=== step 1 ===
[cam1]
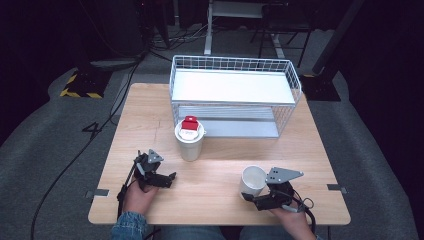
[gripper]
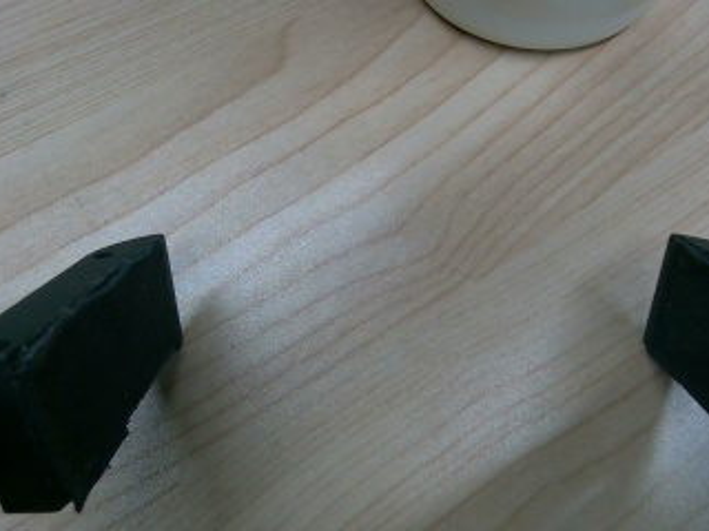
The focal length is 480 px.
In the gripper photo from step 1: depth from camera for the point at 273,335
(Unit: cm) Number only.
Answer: 9.9
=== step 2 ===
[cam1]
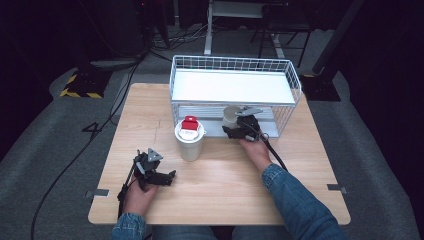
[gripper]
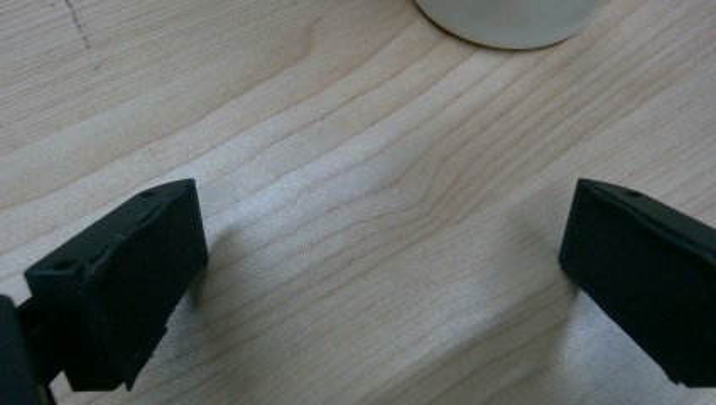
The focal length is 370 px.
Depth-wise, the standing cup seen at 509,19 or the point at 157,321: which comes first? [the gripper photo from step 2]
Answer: point at 157,321
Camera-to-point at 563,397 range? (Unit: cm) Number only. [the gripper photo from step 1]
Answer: 9.2
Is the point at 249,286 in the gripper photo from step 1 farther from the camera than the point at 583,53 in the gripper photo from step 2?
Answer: No
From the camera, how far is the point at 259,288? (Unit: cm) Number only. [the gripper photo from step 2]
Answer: 9.5
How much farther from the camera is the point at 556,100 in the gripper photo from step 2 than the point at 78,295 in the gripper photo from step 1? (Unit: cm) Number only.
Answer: 5.2
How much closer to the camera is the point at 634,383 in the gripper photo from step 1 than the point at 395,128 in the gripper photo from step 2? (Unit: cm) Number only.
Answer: 2.1
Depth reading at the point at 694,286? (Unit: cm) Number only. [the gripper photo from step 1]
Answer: 7.2
